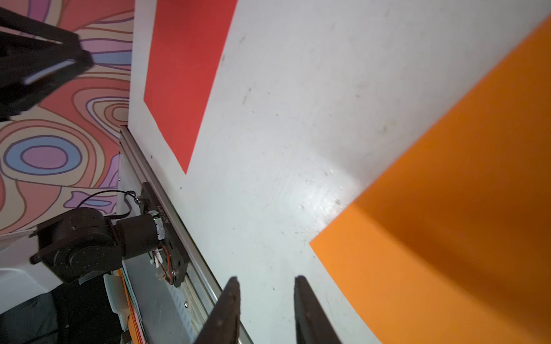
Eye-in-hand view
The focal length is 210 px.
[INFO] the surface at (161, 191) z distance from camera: 391 millimetres.
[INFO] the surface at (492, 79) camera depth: 98 millimetres.
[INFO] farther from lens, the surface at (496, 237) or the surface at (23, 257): The surface at (23, 257).
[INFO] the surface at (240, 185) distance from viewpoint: 228 millimetres.
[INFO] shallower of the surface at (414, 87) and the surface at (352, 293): The surface at (414, 87).
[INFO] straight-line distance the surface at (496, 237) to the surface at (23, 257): 440 millimetres.
